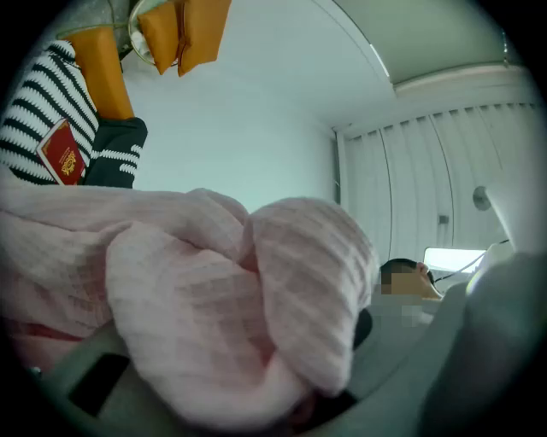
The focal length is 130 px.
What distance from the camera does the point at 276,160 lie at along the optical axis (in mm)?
1161

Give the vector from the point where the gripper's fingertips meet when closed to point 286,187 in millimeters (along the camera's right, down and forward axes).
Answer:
(119, -338, 1133)

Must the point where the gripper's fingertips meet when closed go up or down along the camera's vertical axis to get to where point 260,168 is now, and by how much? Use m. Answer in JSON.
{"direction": "up", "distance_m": 0.463}

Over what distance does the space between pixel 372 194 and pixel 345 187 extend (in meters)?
0.380

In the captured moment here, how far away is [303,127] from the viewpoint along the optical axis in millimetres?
1371

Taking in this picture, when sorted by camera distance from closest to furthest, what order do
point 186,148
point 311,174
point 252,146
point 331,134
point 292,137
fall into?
point 186,148 → point 252,146 → point 292,137 → point 311,174 → point 331,134

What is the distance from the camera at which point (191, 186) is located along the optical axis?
2.502ft

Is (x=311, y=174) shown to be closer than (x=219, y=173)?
No

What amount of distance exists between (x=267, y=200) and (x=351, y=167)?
59.45 inches

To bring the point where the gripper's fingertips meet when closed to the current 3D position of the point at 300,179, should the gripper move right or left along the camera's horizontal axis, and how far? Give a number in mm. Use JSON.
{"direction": "right", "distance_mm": 280}

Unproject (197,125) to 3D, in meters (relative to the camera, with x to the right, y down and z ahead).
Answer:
(-0.553, -0.659, 0.734)

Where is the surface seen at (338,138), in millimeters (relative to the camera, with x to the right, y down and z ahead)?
(1020, -1221, 1723)

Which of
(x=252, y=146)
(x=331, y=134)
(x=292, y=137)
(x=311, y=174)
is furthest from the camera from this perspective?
(x=331, y=134)

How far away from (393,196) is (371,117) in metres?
1.143

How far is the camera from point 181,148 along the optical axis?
69.9 cm

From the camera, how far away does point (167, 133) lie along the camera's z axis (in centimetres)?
62.9

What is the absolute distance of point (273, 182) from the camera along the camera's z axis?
3.761 ft

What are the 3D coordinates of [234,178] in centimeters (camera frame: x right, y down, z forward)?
(-29.7, -28.5, 93.7)

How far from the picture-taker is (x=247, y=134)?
97.1cm

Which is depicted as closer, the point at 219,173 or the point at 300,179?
the point at 219,173

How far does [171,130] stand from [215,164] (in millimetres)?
405

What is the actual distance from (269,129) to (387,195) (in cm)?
162.9

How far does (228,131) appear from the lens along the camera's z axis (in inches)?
34.43

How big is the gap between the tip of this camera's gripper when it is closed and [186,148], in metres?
0.994

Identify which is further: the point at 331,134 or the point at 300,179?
the point at 331,134

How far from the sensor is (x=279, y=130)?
1.165 m

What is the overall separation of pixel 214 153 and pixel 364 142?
6.755ft
